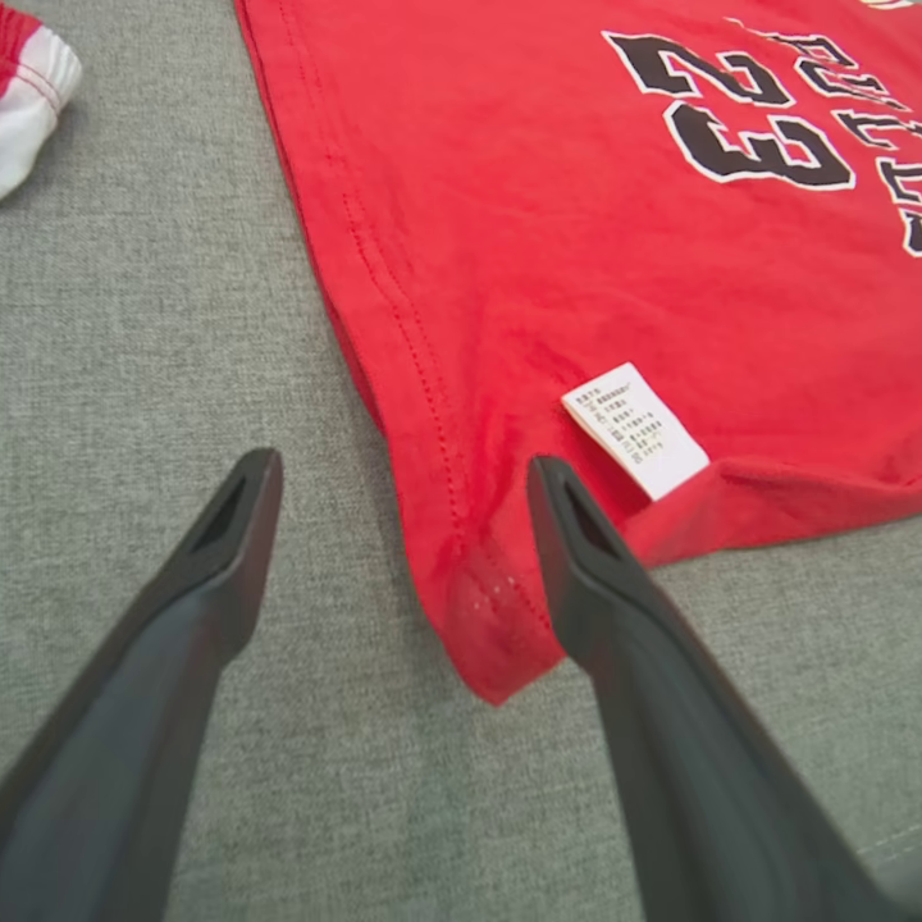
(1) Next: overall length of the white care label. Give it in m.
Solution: That's around 0.03 metres.
